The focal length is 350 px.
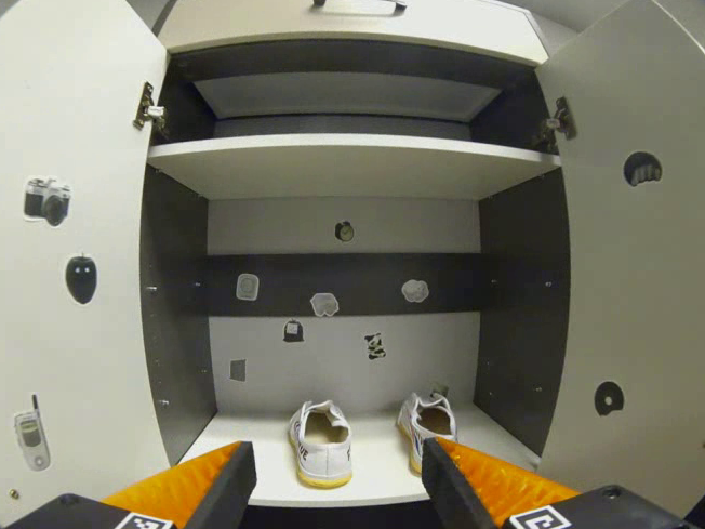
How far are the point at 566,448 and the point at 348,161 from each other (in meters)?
0.47

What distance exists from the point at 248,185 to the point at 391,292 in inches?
12.31

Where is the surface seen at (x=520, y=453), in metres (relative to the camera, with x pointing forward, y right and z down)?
(0.369, 0.238, 0.290)

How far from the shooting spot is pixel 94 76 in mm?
192

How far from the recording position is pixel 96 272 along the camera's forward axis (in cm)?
23.0

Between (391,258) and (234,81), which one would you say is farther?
(391,258)

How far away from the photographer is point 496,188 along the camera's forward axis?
0.50 metres

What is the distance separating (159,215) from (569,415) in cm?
54.8

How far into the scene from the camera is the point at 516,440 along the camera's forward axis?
16.05 inches

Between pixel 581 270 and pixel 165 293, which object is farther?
pixel 165 293

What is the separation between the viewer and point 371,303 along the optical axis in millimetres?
592

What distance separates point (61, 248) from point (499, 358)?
1.929ft

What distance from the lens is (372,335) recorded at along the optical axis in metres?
0.59

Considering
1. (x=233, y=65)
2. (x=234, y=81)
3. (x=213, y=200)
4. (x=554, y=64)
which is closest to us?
(x=554, y=64)

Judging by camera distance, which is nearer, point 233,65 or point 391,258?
point 233,65

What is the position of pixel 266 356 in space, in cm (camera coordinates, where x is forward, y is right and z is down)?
(56.8, -14.9, 18.1)

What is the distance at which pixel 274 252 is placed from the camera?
0.58 meters

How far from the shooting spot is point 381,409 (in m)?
0.59

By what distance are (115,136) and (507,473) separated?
383mm

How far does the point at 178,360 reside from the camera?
406 millimetres

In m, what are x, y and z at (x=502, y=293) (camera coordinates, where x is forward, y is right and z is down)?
(0.515, 0.240, 0.050)

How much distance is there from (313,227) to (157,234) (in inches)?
11.03

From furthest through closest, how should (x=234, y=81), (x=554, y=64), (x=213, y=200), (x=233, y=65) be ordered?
(x=213, y=200)
(x=234, y=81)
(x=233, y=65)
(x=554, y=64)
